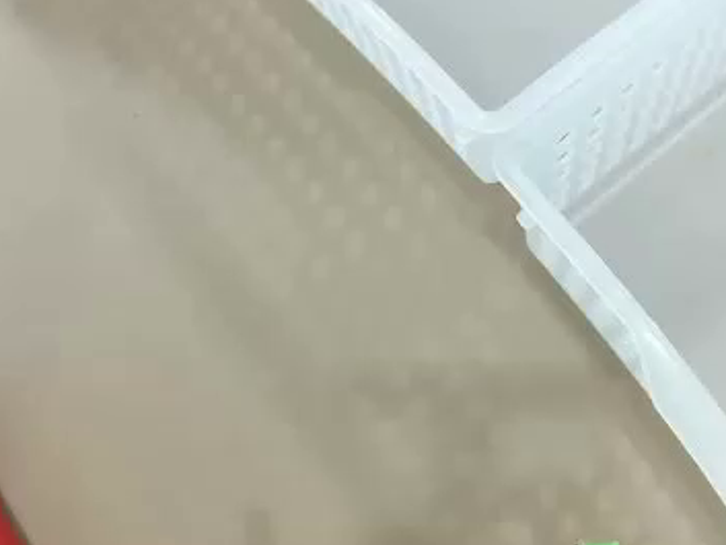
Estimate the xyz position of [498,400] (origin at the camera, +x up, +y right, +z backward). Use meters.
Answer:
(-0.041, 0.045, -0.239)

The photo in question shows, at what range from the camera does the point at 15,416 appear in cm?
26.3

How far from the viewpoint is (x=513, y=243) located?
0.823 ft

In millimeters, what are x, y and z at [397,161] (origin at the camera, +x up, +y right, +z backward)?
(39, 13, -263)

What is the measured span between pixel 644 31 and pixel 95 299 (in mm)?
209

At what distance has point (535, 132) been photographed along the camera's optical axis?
18.5 centimetres

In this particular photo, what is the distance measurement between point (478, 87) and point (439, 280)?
72 millimetres

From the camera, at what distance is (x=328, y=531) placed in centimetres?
23.7

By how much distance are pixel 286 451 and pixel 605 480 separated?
10.7 cm

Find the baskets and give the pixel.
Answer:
[599,305]

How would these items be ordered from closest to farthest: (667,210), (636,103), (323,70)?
(636,103)
(667,210)
(323,70)

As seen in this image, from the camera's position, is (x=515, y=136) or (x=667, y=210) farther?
(x=667, y=210)

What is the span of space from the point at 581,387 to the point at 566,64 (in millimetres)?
106

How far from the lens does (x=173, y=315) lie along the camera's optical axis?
0.862 ft

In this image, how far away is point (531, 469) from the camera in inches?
9.17

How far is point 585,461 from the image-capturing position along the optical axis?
231mm

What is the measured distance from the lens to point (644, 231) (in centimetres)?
24.2

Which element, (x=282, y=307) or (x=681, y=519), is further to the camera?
(x=282, y=307)
